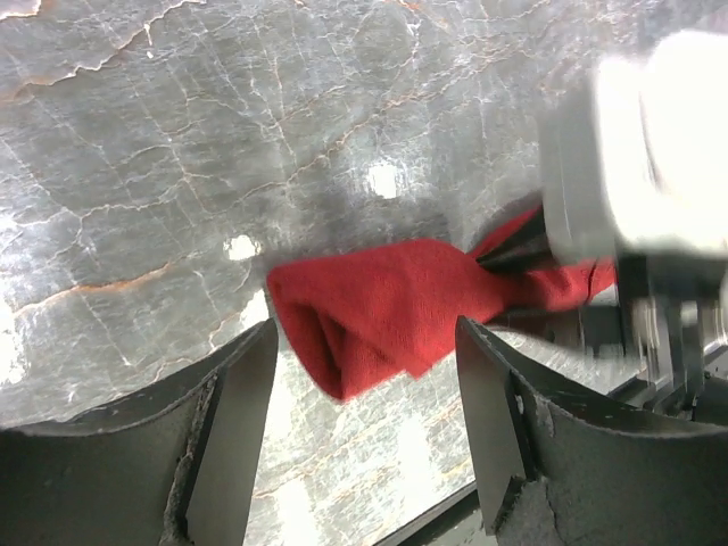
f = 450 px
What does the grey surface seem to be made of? It seems to be made of polished, veined stone such as marble.
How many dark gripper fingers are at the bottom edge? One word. Two
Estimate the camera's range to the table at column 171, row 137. 0.174 metres
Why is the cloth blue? It isn't blue; it's red.
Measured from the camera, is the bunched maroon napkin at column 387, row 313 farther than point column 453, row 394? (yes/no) no
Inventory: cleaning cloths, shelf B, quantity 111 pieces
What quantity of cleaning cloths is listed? The listed quantity is 111 pieces.
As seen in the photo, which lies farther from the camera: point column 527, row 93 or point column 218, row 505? point column 527, row 93
